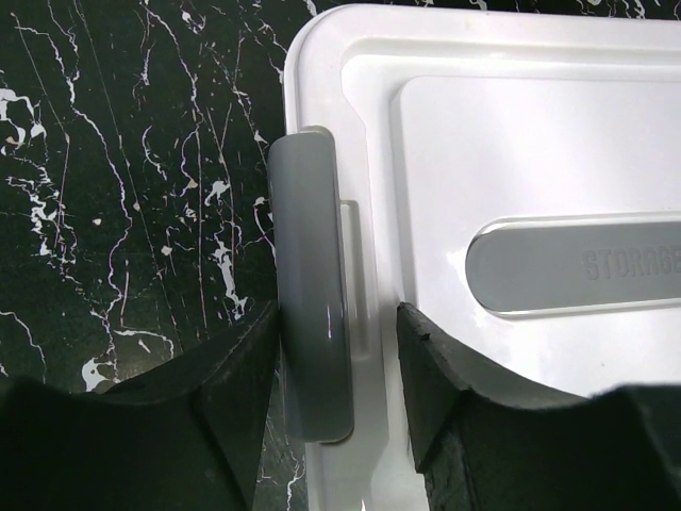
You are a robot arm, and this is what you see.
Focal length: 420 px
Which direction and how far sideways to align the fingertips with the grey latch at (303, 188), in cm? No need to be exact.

left by 1

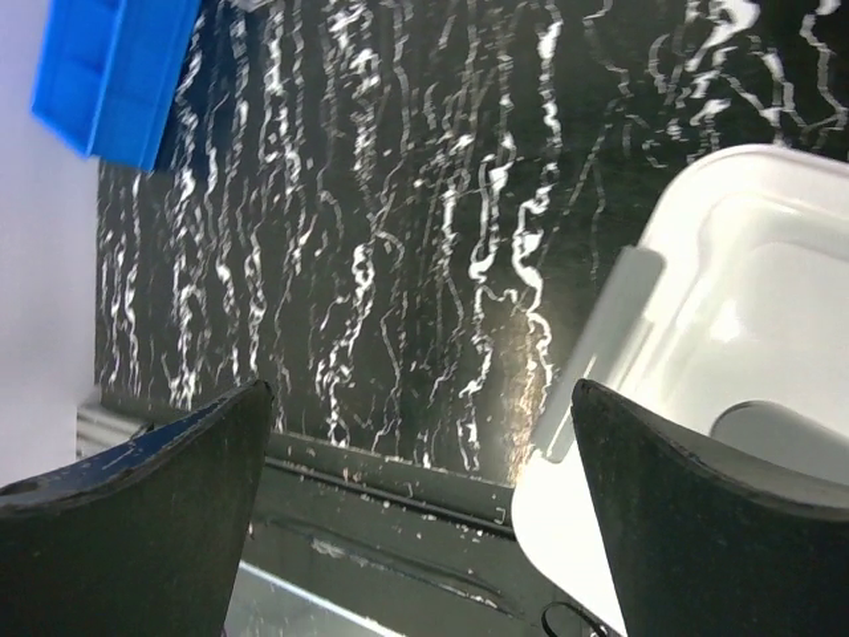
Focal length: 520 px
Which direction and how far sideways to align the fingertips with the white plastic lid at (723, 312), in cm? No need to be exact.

right by 12

